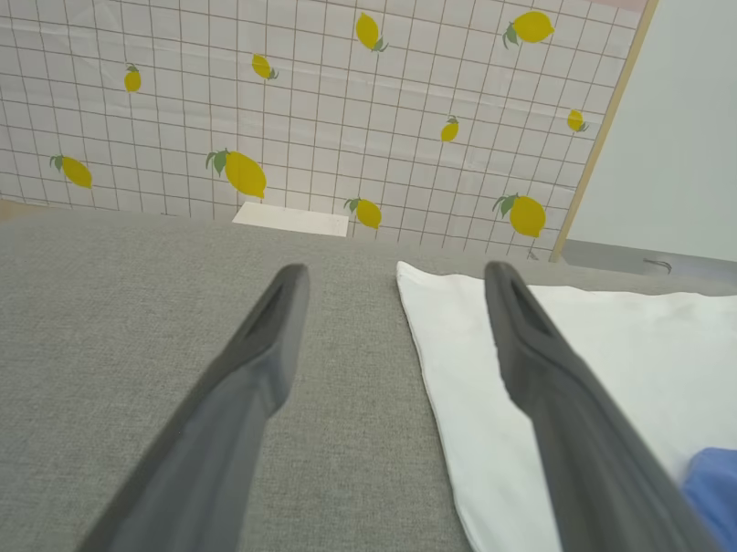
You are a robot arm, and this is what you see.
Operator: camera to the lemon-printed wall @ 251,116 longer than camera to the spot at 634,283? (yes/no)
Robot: yes
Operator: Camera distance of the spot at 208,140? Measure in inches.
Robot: 33.2in
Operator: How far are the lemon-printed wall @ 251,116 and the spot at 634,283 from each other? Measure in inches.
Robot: 27.3in
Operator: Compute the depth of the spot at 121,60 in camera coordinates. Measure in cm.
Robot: 76.6cm
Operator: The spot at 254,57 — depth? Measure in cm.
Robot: 76.0cm
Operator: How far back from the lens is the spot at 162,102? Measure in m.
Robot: 0.806m
